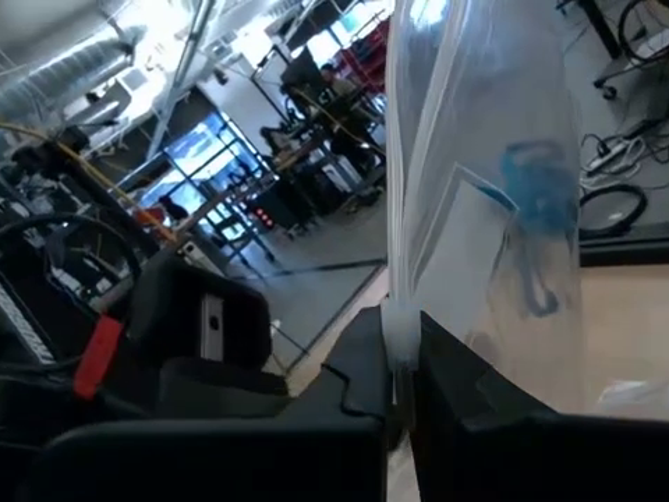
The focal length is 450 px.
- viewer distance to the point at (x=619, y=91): 2.42 m
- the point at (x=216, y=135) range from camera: 4.77 m
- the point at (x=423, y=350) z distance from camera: 0.08 m
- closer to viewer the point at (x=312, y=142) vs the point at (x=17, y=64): The point at (x=17, y=64)
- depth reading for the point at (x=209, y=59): 4.73 m
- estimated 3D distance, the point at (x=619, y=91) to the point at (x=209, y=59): 3.84 m
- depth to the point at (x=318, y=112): 4.23 m
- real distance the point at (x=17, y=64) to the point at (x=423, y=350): 4.60 m
